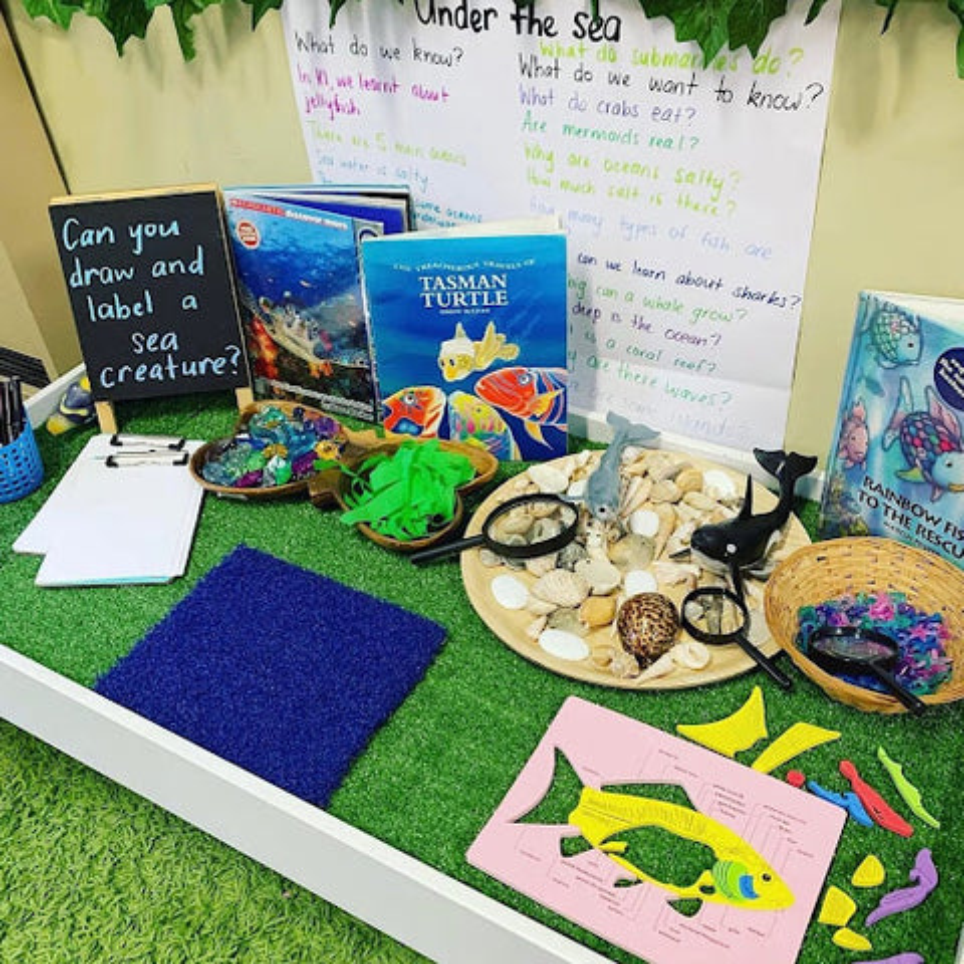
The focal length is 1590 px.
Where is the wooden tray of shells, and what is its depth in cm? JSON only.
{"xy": [619, 573], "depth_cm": 185.5}
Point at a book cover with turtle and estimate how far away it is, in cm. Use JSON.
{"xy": [472, 334], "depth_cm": 197.0}
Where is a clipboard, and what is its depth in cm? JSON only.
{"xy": [117, 515], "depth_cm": 202.0}
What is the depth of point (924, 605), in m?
1.739
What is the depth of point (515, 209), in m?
1.963
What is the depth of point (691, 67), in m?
1.728
